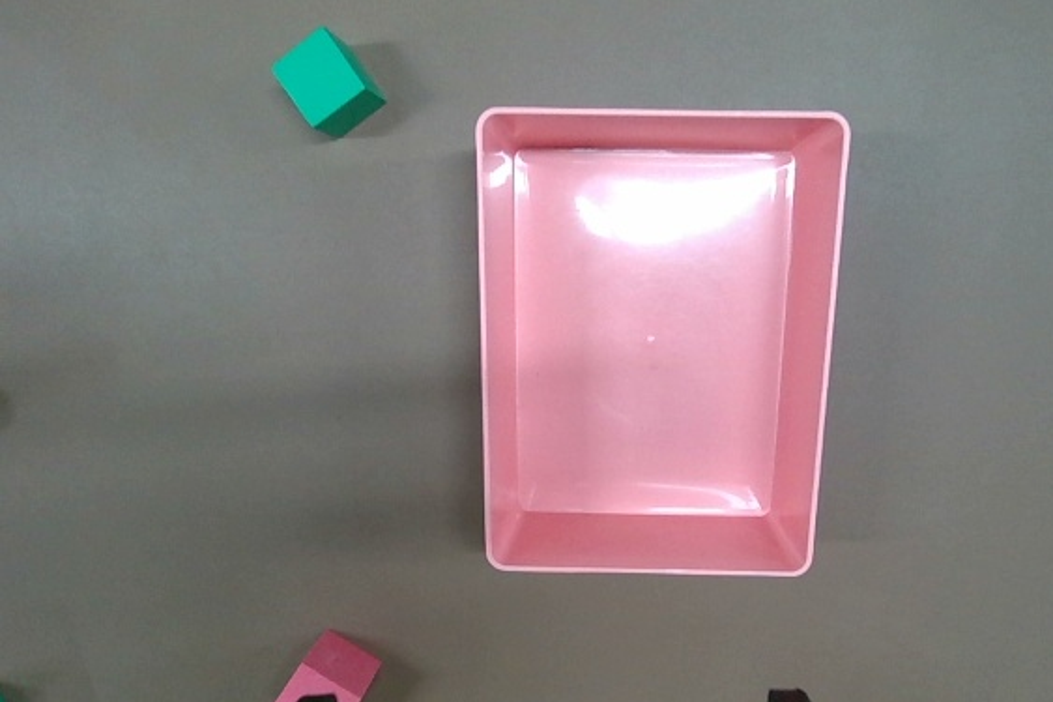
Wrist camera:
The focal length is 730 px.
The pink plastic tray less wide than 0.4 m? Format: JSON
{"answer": true}
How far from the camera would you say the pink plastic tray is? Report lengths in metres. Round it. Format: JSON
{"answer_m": 0.57}
